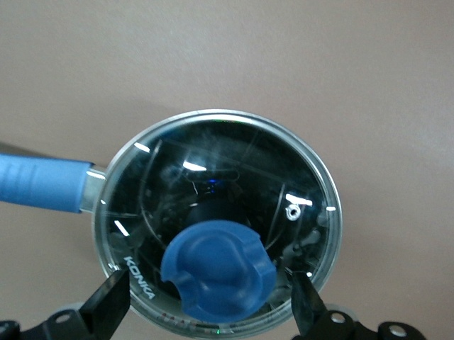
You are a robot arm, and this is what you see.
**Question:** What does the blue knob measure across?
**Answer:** Around 5.2cm, I'd say.

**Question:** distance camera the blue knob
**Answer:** It's 14.7cm away.

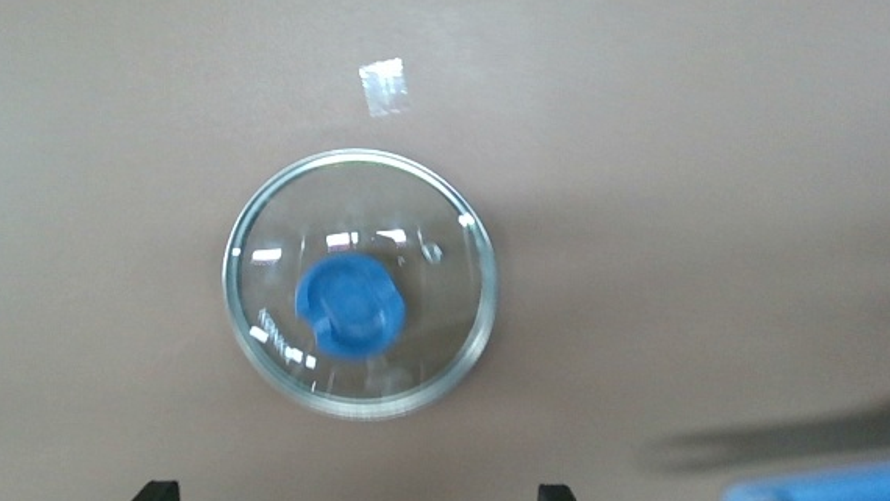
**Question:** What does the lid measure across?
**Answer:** Around 17.0cm, I'd say.

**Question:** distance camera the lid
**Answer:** It's 33.1cm away.

